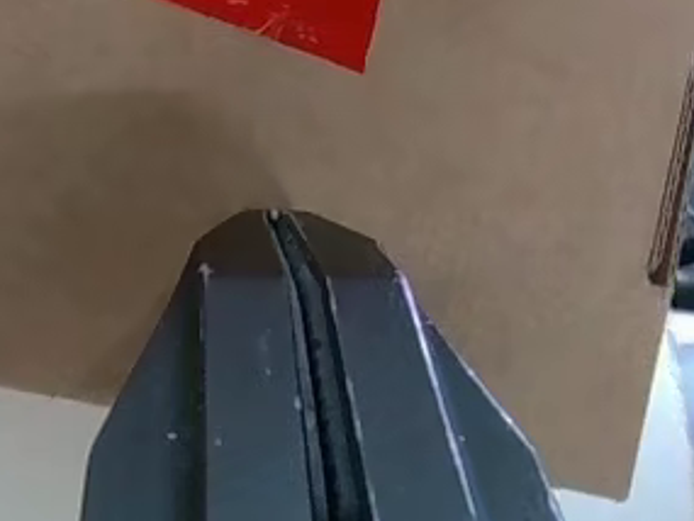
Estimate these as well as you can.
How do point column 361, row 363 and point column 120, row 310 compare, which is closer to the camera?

Point column 361, row 363.

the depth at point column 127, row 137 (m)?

0.095 m.

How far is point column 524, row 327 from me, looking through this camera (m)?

0.116 m.

